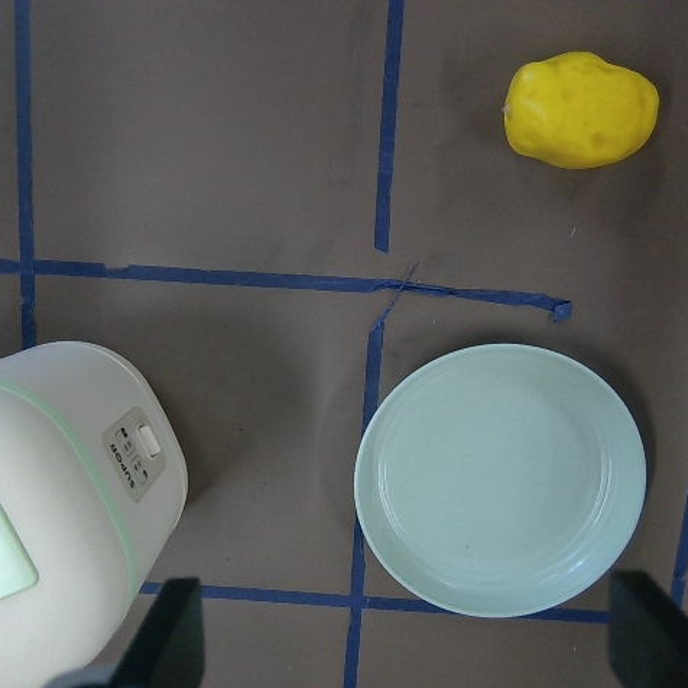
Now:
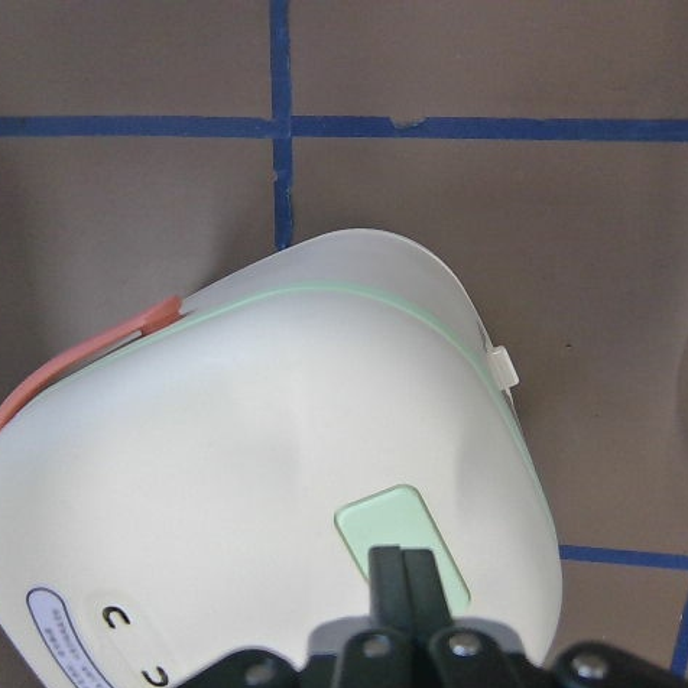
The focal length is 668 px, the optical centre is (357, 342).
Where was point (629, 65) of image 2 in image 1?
[262, 238]
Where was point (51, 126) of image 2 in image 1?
out of view
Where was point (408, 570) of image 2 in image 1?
on the gripper
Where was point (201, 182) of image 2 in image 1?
out of view
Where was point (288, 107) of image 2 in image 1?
[31, 253]
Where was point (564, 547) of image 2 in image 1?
[250, 588]
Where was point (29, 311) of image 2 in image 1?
out of view
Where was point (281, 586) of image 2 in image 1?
out of view
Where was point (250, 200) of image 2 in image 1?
[3, 317]
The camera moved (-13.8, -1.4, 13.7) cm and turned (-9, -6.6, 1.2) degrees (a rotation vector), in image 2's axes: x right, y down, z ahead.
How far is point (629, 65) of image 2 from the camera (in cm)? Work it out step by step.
Match in image 1: (262, 238)
Lens distortion: small
Corrected for the turn = (262, 238) rotated by (9, 6.6, -1.2) degrees = (334, 130)
Parallax in x = 334 - 629 = -295 px
Pixels from centre = 334 - 357 = -23 px
Depth = (focal length * move right - pixels from centre * move ahead) / parallax = (668 * (-13.8) - (-23) * 13.7) / (-295) = (-9218.4 - (-315.1)) / (-295) = -8903.3 / (-295) = 30.2 cm
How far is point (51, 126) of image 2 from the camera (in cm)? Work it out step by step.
Match in image 1: out of view, so can't triangulate
Depth ~ 34.7 cm
